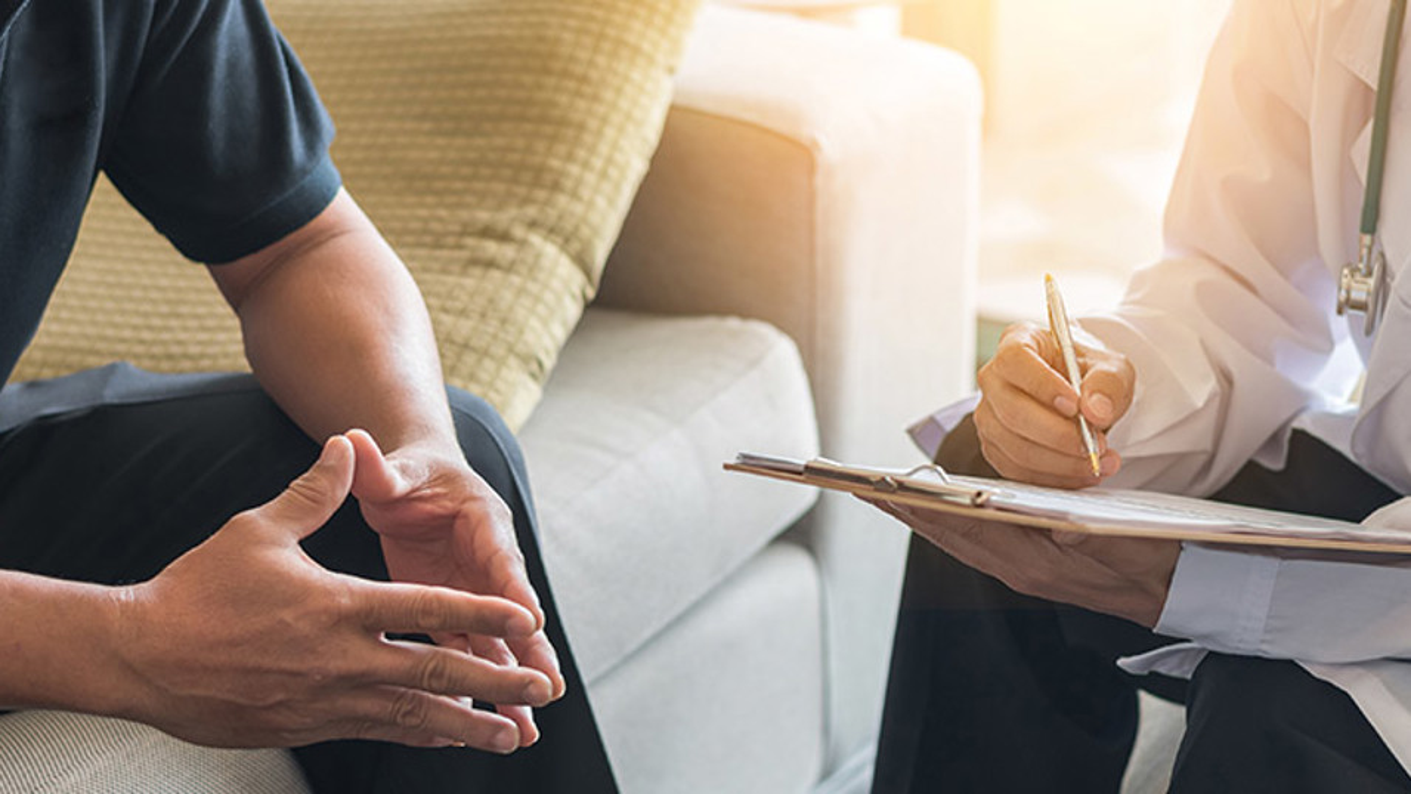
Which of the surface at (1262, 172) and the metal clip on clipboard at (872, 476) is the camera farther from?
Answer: The surface at (1262, 172).
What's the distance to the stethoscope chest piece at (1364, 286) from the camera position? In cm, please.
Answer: About 157.4 cm.
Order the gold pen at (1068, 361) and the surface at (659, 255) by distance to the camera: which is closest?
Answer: The gold pen at (1068, 361).
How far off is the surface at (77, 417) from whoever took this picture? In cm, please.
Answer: About 165.4 cm.
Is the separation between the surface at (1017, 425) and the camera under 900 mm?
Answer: No.
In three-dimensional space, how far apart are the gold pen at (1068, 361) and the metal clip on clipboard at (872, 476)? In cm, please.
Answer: About 20.5 cm.
